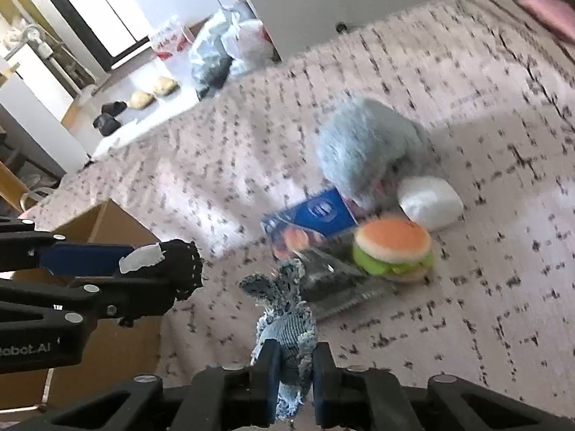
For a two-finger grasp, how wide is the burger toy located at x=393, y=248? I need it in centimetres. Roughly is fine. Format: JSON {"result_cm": 6}
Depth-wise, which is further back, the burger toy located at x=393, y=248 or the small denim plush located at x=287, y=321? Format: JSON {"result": "burger toy"}
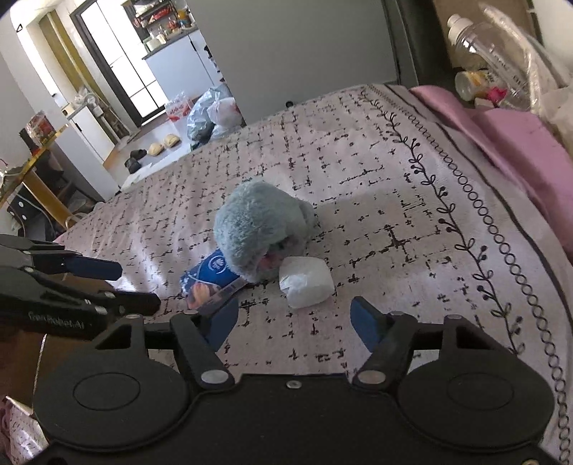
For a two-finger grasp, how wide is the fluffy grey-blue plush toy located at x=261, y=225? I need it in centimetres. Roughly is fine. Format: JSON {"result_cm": 9}
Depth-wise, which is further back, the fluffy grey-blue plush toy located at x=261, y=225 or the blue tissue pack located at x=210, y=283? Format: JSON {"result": "blue tissue pack"}
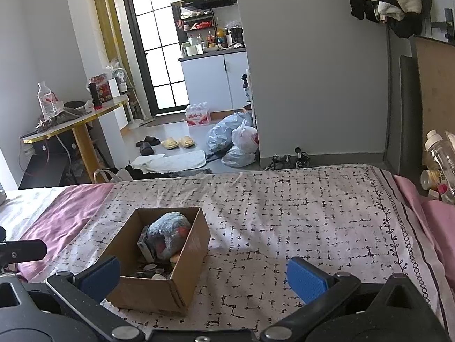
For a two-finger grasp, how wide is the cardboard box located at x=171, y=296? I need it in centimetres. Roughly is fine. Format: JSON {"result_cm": 19}
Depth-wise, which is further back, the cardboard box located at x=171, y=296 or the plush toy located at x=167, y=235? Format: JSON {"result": "plush toy"}
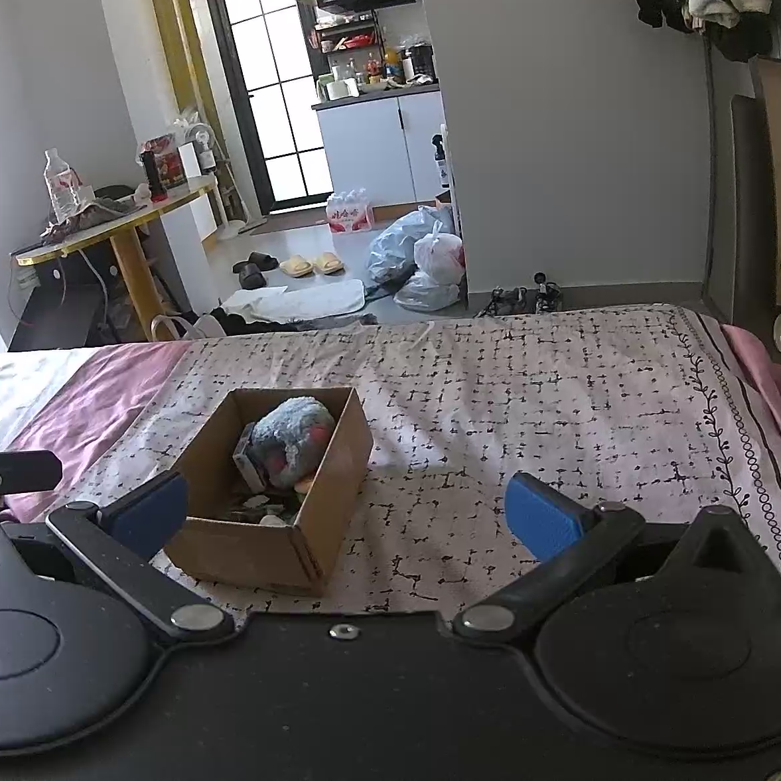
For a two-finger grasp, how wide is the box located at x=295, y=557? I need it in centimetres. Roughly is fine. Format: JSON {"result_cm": 19}
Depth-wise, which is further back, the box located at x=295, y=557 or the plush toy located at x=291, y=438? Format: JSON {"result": "plush toy"}
